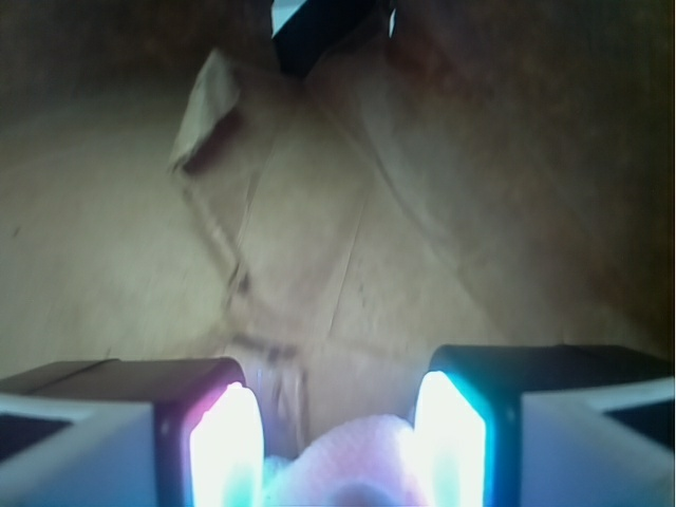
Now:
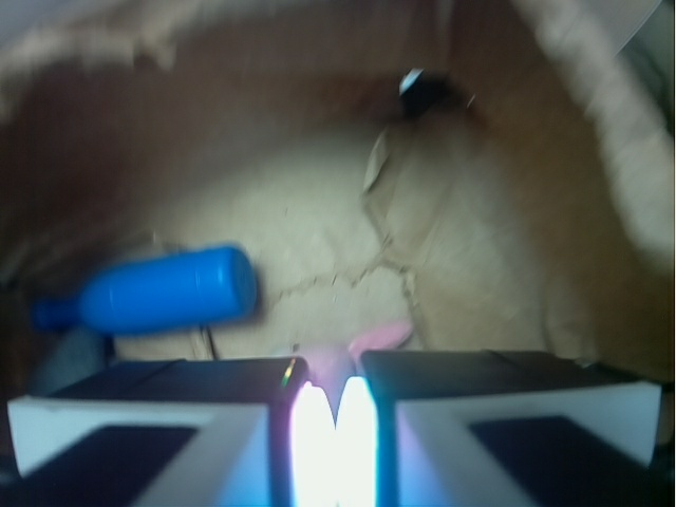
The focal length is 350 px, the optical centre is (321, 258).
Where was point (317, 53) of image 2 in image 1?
out of view
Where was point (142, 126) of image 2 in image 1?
out of view
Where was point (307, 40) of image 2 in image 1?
out of view
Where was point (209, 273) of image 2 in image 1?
out of view
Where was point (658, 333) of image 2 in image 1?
on the gripper
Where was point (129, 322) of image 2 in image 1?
out of view
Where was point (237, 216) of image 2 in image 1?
out of view
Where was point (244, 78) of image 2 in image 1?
out of view
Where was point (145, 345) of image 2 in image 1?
out of view
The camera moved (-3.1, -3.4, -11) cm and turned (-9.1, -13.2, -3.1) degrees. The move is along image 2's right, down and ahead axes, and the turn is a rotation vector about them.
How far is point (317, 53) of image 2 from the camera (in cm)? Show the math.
Same point in image 1: out of view, so can't triangulate
Depth ≈ 13.8 cm
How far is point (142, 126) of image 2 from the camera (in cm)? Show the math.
Same point in image 1: out of view, so can't triangulate
Depth ≈ 15.3 cm
